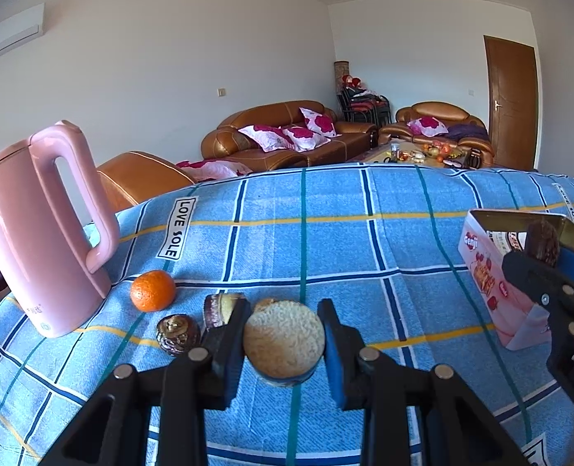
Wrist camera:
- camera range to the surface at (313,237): 0.27 meters
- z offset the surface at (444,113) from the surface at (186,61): 0.89 meters
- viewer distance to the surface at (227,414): 0.13 meters
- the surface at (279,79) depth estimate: 2.88 meters
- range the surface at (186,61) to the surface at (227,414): 2.70 meters
